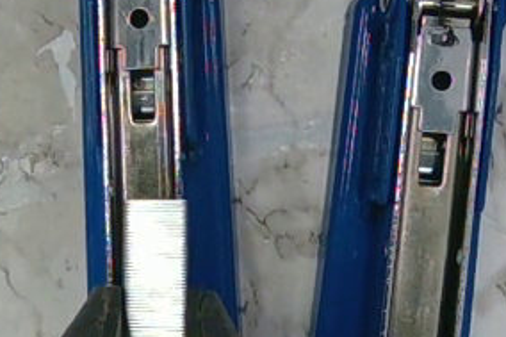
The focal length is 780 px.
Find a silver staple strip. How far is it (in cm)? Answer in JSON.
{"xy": [152, 218], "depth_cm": 14.6}
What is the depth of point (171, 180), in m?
0.160
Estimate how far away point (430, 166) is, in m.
0.154
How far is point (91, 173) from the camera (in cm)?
17.4
